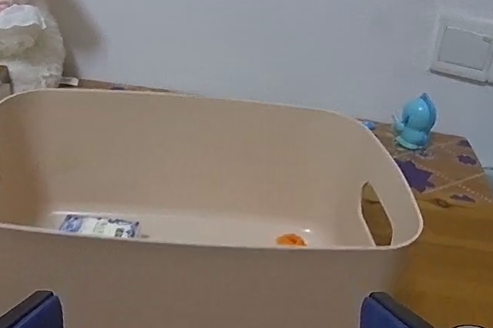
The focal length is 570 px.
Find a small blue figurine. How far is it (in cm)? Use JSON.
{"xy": [418, 114], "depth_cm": 69.9}
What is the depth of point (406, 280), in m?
0.475
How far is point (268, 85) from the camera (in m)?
0.797
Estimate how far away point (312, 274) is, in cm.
30.3
